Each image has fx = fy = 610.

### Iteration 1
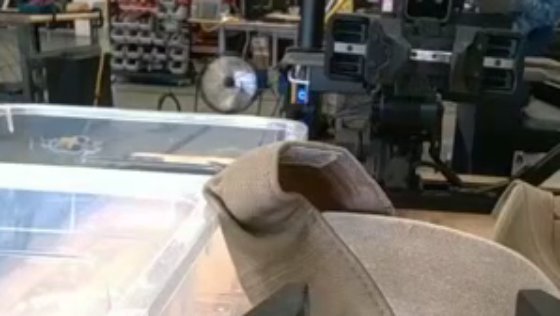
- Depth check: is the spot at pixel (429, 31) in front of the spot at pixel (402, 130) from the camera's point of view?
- yes
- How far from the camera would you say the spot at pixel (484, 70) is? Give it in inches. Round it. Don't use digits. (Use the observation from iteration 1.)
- twenty-three inches
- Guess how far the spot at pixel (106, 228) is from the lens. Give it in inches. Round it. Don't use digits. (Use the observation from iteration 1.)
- sixteen inches

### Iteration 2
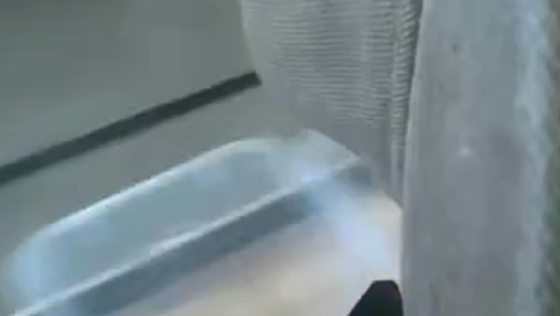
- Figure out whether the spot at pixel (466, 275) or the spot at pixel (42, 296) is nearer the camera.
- the spot at pixel (466, 275)
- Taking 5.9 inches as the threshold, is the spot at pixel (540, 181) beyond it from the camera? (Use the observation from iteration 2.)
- no
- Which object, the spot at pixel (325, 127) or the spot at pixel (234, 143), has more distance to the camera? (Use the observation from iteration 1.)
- the spot at pixel (325, 127)
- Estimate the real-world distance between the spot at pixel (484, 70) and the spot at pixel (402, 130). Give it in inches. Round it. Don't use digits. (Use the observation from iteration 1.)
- seven inches
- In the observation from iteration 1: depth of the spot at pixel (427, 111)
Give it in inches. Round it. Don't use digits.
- twenty-eight inches
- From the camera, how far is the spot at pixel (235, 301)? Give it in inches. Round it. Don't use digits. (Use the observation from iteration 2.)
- twenty-one inches
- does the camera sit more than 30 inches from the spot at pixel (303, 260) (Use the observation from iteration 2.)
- no
